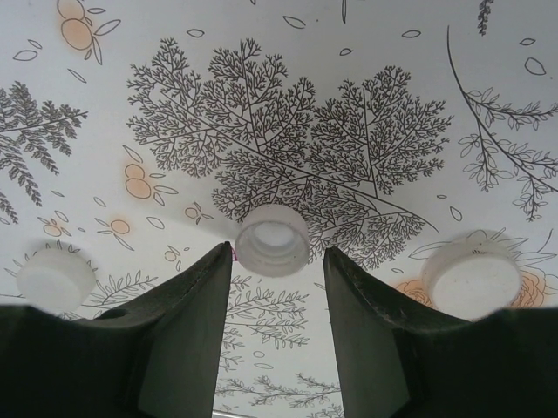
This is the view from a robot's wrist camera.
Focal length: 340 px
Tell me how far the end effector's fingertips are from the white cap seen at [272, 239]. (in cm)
0.5
